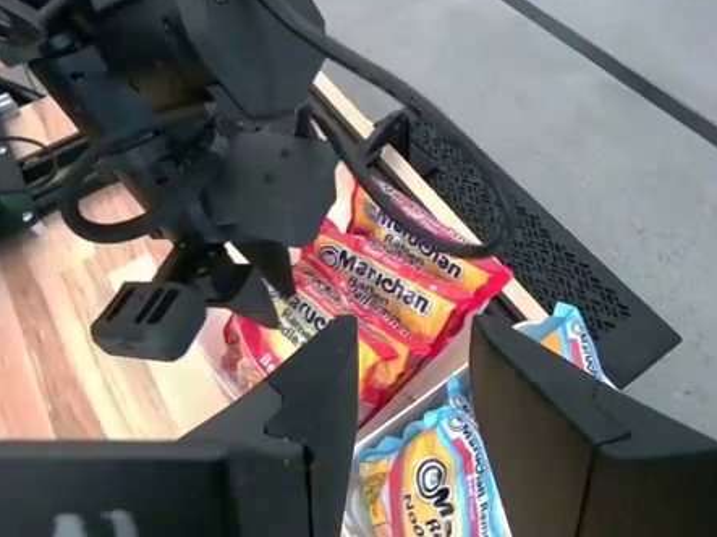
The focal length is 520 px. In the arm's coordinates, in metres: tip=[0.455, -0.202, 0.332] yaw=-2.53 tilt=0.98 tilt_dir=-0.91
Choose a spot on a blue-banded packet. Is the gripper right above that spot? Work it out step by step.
Blue-banded packet: pixel (421, 494)
Spot straight below the gripper: (414, 509)
Error right in the picture ≈ 0.005 m
Error up in the picture ≈ 0.007 m
Picture right, in the arm's axes = (cos(yaw), sin(yaw)) = (cos(-2.53), sin(-2.53)) = (-0.819, -0.574)
Picture up, in the arm's axes = (-sin(yaw), cos(yaw)) = (0.574, -0.819)
Move = error right × picture right + error up × picture up = 0.005 × (-0.819, -0.574) + 0.007 × (0.574, -0.819) = (0.000, -0.009) m
New position = tip + move = (0.455, -0.202) + (0.000, -0.009) = (0.455, -0.211) m
Distance to move = √(0.000² + (-0.009)²) = 0.009 m
Lined up (within 0.02 m)? 0.009 < 0.02, so yes
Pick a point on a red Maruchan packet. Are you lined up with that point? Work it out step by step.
Red Maruchan packet: pixel (418, 303)
Spot straight below the gripper: (414, 509)
Error right in the picture ≈ 0.010 m
Error up in the picture ≈ 0.140 m
Picture right, in the arm's axes = (cos(yaw), sin(yaw)) = (cos(-2.53), sin(-2.53)) = (-0.819, -0.574)
Picture up, in the arm's axes = (-sin(yaw), cos(yaw)) = (0.574, -0.819)
Move = error right × picture right + error up × picture up = 0.010 × (-0.819, -0.574) + 0.140 × (0.574, -0.819) = (0.072, -0.120) m
New position = tip + move = (0.455, -0.202) + (0.072, -0.120) = (0.527, -0.322) m
Distance to move = √(0.072² + (-0.120)²) = 0.140 m
Lined up (within 0.02 m)? 0.140 ≥ 0.02, so no
